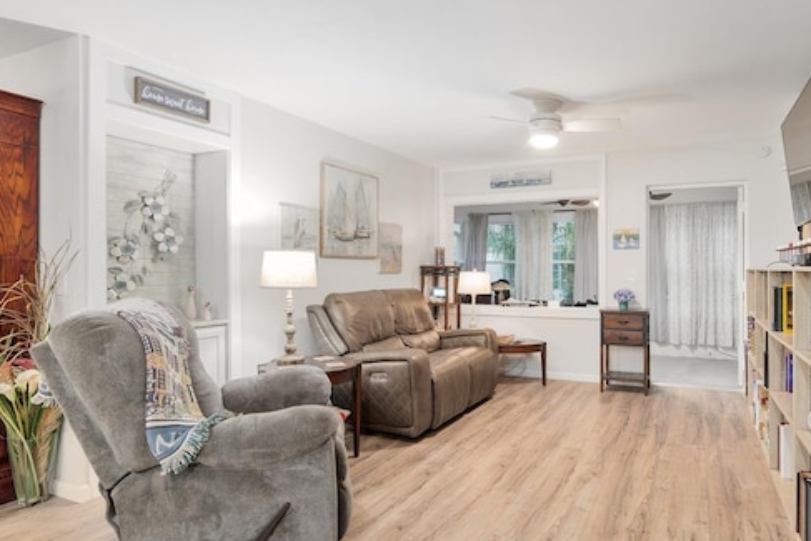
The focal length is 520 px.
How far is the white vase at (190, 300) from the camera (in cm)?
350.8
